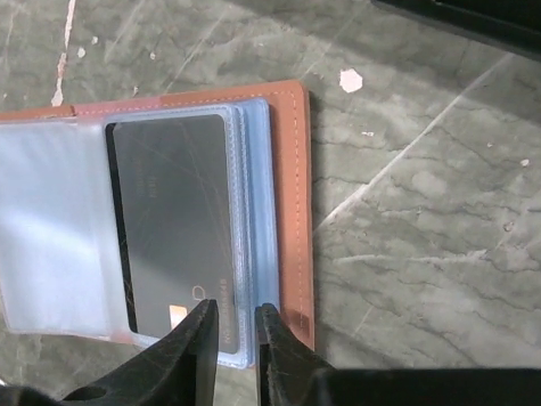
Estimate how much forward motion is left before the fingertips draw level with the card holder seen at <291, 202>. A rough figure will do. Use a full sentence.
For the fingertips to be even with the card holder seen at <291, 202>, the arm must advance 3 cm.
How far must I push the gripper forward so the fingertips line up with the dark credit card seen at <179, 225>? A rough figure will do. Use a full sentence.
For the fingertips to be even with the dark credit card seen at <179, 225>, the arm must advance 3 cm.
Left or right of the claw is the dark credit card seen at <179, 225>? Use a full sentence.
Aligning the TCP with the dark credit card seen at <179, 225> requires a shift to the left.
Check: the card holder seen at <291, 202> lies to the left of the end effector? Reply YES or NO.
NO
